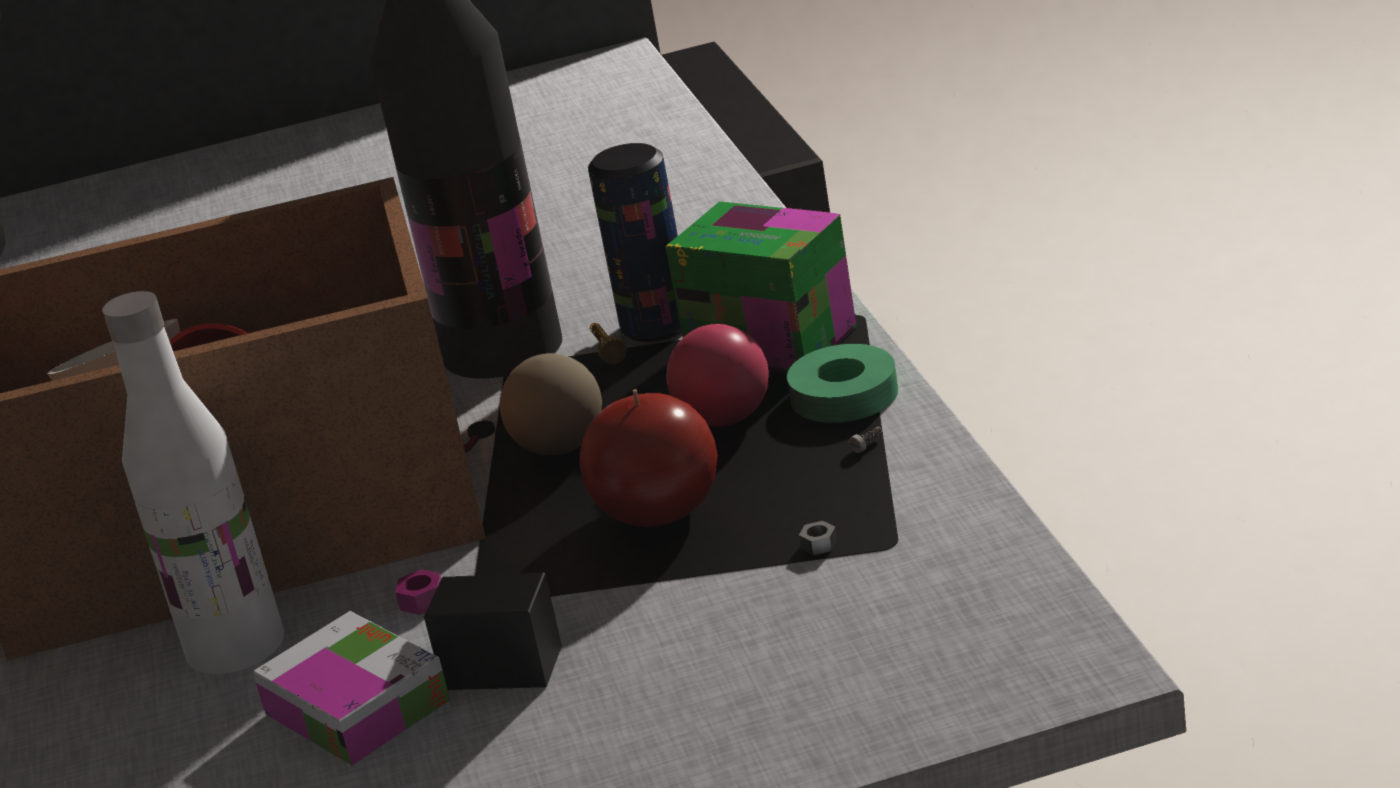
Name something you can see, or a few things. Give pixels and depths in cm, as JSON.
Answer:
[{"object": "bolt", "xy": [608, 345], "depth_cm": 164.3}, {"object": "bottle", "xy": [190, 501], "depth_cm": 133.3}]

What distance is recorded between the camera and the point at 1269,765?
7.938 ft

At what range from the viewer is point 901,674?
1.280m

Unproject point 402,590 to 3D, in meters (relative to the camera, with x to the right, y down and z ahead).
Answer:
(-0.178, 0.118, 1.411)

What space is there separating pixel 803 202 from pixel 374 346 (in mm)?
1456

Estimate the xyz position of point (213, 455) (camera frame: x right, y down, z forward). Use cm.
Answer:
(-27.5, 3.5, 133.4)

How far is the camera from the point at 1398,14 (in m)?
4.108

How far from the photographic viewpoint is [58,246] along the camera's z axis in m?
2.008

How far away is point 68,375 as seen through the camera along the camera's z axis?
4.845ft

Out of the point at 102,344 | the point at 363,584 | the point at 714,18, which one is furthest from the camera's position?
the point at 714,18

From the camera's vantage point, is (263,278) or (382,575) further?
(263,278)

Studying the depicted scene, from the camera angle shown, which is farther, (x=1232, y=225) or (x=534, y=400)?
(x=1232, y=225)

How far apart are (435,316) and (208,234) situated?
18.6 cm

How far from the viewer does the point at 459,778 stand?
4.142 ft

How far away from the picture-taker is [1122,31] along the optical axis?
13.933ft

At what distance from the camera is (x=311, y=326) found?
1.384m

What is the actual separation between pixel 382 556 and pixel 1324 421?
71.39 inches

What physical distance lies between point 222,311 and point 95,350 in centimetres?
8.6
